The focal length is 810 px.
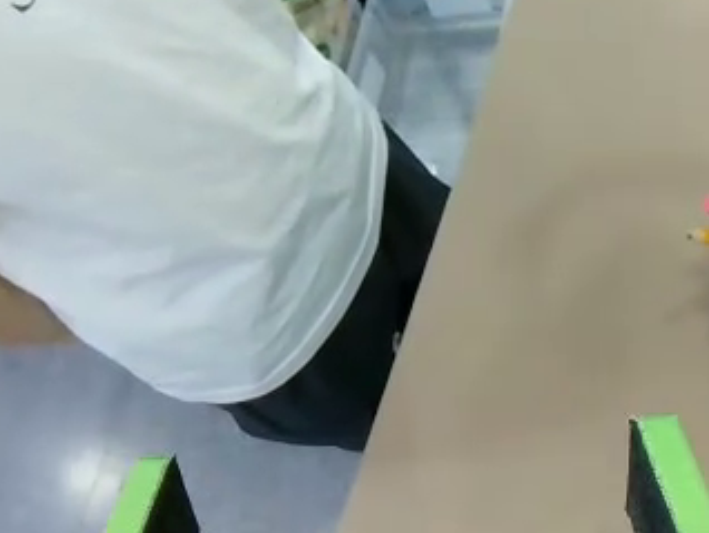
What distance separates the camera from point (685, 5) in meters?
0.62

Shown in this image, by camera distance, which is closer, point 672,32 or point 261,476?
point 672,32

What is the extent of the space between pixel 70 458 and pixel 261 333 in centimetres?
136.3

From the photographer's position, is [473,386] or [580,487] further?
[473,386]

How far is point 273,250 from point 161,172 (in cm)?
12.8

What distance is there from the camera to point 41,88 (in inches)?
19.17

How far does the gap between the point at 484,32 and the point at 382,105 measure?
31.0 cm

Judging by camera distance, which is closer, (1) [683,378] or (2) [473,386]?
(1) [683,378]

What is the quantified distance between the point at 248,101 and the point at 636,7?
335 mm

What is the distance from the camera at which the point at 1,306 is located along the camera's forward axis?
612 mm

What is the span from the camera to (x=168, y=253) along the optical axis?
2.017 feet

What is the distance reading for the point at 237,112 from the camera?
0.60 metres

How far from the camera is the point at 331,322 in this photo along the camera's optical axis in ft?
2.47

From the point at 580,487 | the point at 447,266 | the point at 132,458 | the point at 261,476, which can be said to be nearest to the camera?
the point at 580,487

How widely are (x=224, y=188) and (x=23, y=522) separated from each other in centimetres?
156.8

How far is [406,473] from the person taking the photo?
536 millimetres

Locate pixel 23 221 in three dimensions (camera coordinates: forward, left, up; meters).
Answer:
(0.551, 0.239, 0.031)

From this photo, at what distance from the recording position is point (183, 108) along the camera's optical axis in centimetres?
56.5

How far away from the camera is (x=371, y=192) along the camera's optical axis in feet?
2.50

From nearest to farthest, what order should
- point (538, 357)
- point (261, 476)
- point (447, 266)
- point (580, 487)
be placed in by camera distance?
point (580, 487) < point (538, 357) < point (447, 266) < point (261, 476)

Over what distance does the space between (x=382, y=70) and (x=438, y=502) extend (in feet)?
4.99

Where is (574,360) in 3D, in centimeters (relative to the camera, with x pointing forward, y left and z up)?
(52.7, -14.6, -6.3)

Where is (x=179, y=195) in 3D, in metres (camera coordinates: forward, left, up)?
(0.592, 0.130, 0.052)
